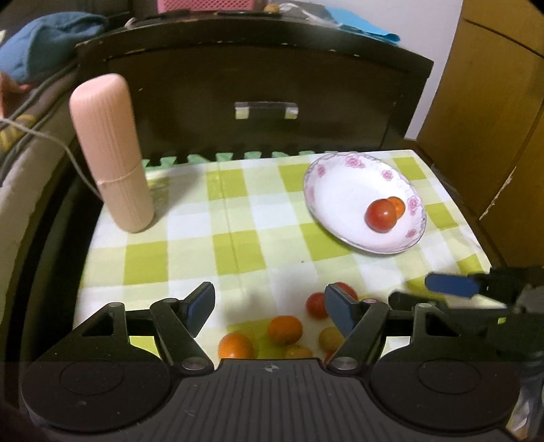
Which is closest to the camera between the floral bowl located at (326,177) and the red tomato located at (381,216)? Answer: red tomato
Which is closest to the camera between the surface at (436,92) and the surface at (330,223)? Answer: surface at (330,223)
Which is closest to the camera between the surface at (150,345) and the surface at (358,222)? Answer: surface at (150,345)
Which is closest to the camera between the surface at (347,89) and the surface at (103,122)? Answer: surface at (103,122)
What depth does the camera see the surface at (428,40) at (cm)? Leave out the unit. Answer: 55.9
